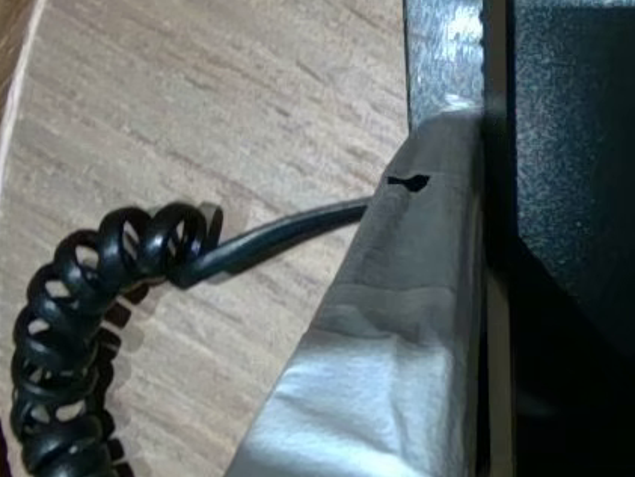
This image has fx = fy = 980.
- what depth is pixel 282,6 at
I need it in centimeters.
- 21.1 centimeters
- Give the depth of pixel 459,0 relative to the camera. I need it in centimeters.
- 15.4 centimeters
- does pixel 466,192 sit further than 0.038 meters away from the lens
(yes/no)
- yes
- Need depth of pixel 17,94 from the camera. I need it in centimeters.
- 22.6 centimeters
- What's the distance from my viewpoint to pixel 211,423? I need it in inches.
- 8.6 inches
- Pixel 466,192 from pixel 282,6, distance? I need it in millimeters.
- 131 millimeters
